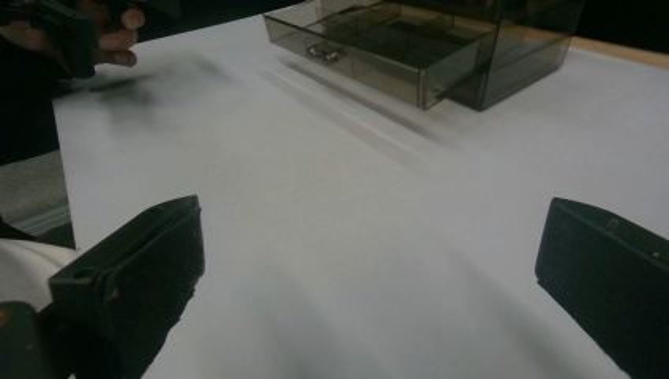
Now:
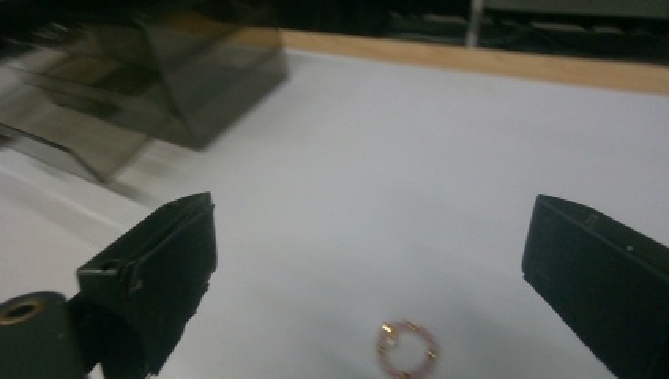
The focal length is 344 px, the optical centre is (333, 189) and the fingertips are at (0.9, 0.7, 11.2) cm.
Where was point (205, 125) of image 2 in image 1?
[491, 89]
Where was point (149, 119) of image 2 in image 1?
[466, 67]
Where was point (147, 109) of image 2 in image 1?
[469, 57]
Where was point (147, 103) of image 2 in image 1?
[472, 51]
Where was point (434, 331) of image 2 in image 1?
out of view
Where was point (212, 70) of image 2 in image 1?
[514, 38]
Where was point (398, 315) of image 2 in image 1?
out of view
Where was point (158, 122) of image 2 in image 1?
[467, 74]
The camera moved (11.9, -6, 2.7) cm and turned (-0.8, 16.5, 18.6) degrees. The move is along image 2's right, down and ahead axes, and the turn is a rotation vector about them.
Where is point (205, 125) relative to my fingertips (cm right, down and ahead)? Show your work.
Same point in image 1: (491, 89)
Lens distortion: small
Corrected for the turn = (491, 89) rotated by (0.8, -16.5, -18.6) degrees = (347, 64)
Parallax in x = 347 - 205 = 142 px
Pixels from centre = 347 - 333 = 14 px
Depth = (focal length * move right - pixels from centre * move ahead) / parallax = (344 * 11.9 - 14 * 2.7) / 142 = (4093.6 - 37.8) / 142 = 4055.8 / 142 = 28.6 cm
Right of the camera = (x - centre x) * depth / focal length = (205 - 333) * 28.6 / 344 = -10.6 cm
Down from the camera = (y - centre y) * depth / focal length = (125 - 189) * 28.6 / 344 = -5.3 cm
From the fingertips = (right, down, depth) - fingertips = (-10.6, -5.3, 28.6) - (0.9, 0.7, 11.2) = (-11.5, -6.0, 17.4) cm
Between the fingers? no
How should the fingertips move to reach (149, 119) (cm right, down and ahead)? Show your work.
Same point in image 1: (466, 67)
Lens distortion: small
Corrected for the turn = (466, 67) rotated by (0.8, -16.5, -18.6) degrees = (319, 49)
Parallax in x = 319 - 149 = 170 px
Pixels from centre = 319 - 333 = -14 px
Depth = (focal length * move right - pixels from centre * move ahead) / parallax = (344 * 11.9 - (-14) * 2.7) / 170 = (4093.6 - (-37.8)) / 170 = 4131.4 / 170 = 24.3 cm
Right of the camera ≈ -13.2 cm
Down from the camera ≈ -5.0 cm
From the fingertips = (right, down, depth) - fingertips = (-13.2, -5.0, 24.3) - (0.9, 0.7, 11.2) = (-14.1, -5.7, 13.1) cm
Between the fingers? no
